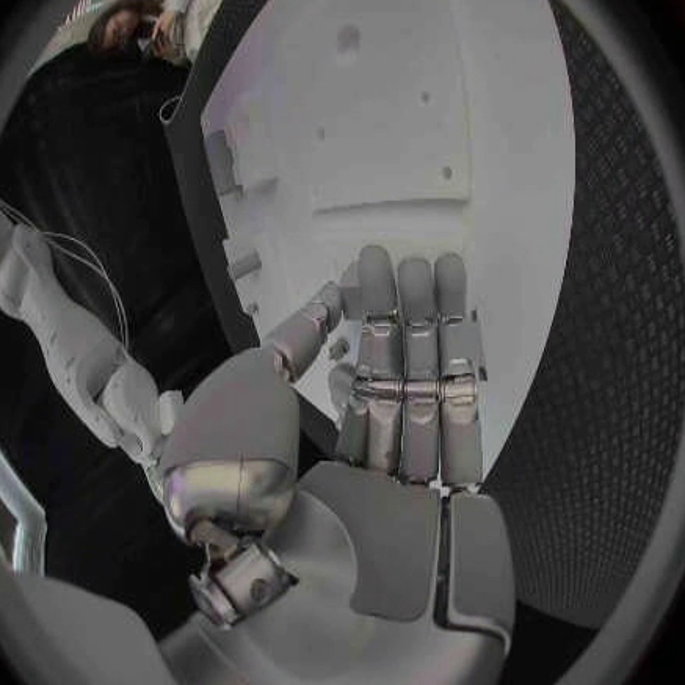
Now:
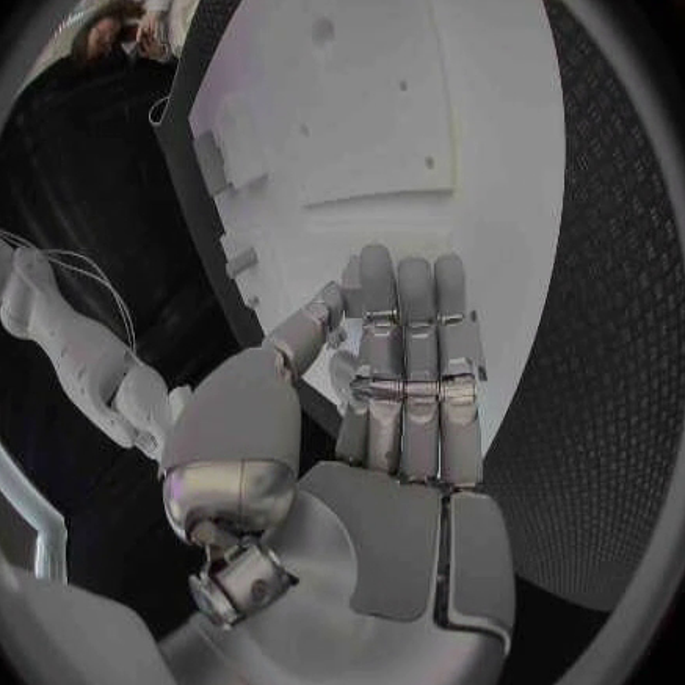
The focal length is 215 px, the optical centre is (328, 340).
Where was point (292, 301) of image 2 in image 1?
[294, 309]
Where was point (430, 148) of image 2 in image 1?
[447, 159]
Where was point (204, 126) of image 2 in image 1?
[216, 125]
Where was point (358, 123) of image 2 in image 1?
[376, 130]
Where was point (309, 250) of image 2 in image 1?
[316, 256]
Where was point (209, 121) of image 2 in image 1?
[222, 121]
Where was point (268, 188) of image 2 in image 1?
[278, 192]
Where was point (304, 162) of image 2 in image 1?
[319, 166]
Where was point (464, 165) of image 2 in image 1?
[479, 178]
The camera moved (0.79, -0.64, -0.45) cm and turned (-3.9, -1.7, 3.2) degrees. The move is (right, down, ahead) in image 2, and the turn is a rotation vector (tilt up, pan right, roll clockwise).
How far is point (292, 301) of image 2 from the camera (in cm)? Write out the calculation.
Same point in image 1: (294, 309)
Lens distortion: too large to triangulate
Estimated depth ≈ 24.5 cm
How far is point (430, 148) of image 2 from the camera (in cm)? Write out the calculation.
Same point in image 1: (447, 159)
Lens distortion: too large to triangulate
Estimated depth ≈ 7.5 cm
